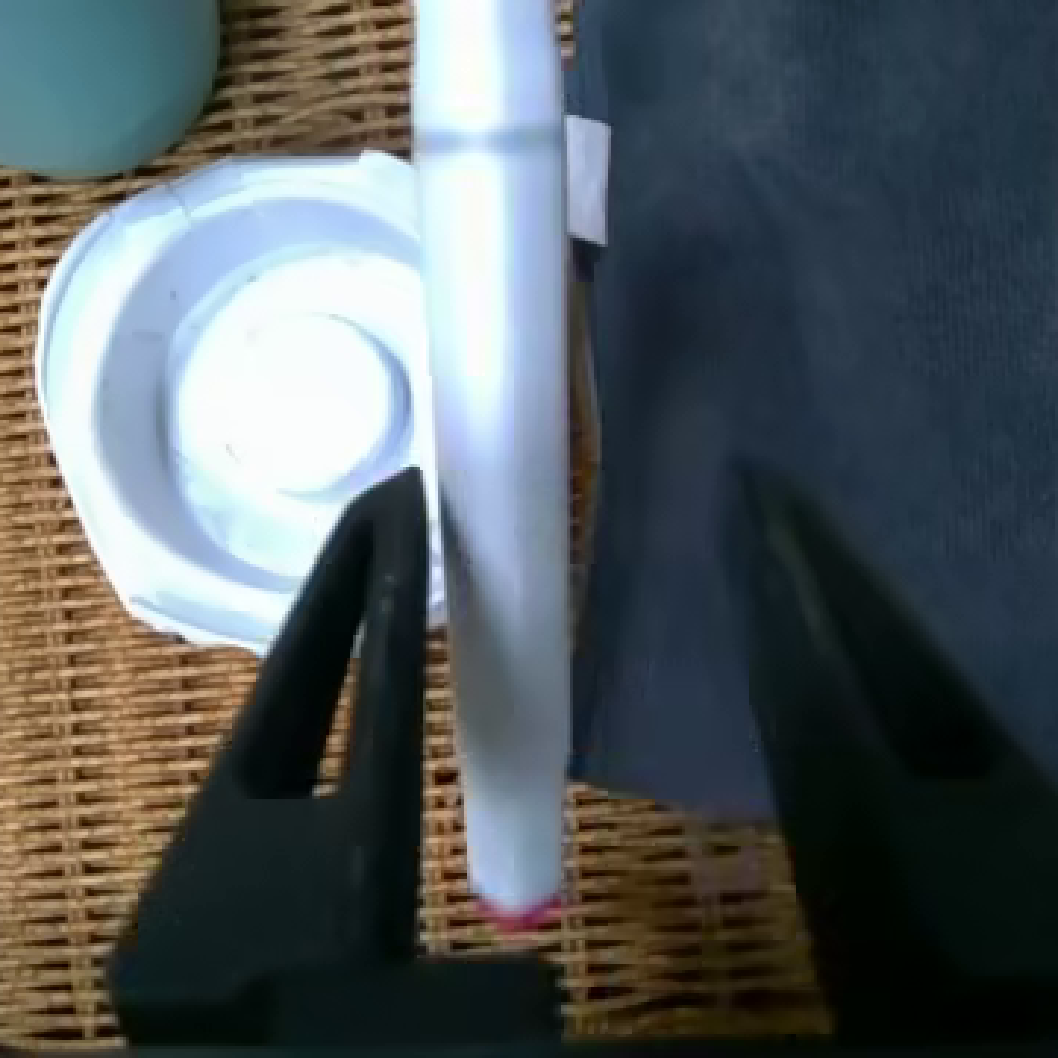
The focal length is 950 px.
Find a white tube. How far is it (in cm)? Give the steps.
Location: (489, 442)
Edge pixels: (440, 457), (569, 450)
Size in the image = sqrt((569 - 440)^2 + (457 - 450)^2) = 129 px
Real size: about 1.5 cm
Distance from the camera = focal length * real size / size in the image = 950 * 1.5 / 129 = 11.0 cm
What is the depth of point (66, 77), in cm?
17.7
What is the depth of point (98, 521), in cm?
18.4
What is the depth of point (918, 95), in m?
0.163
